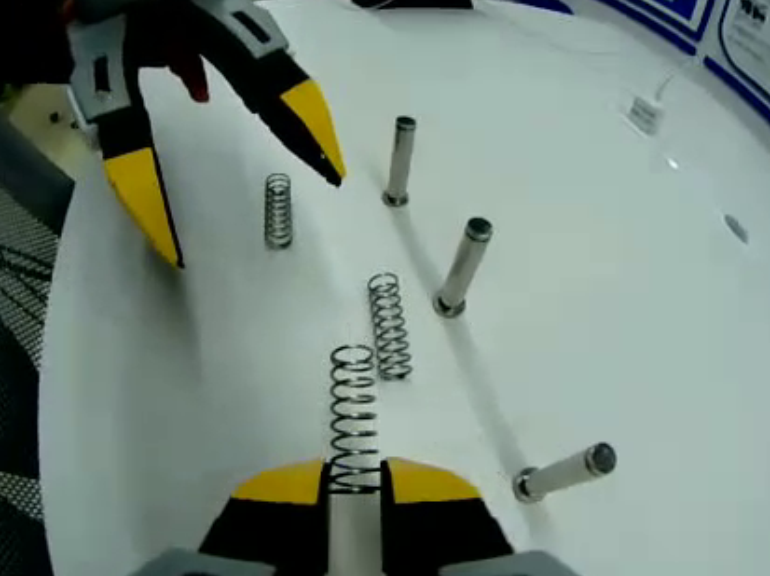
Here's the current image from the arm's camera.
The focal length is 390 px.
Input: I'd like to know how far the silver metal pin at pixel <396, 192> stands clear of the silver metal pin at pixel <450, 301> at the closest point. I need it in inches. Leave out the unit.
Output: 2.7
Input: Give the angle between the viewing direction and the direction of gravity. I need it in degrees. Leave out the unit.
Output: 36
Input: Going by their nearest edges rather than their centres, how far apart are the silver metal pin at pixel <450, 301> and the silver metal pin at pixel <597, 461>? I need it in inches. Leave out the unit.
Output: 3.3
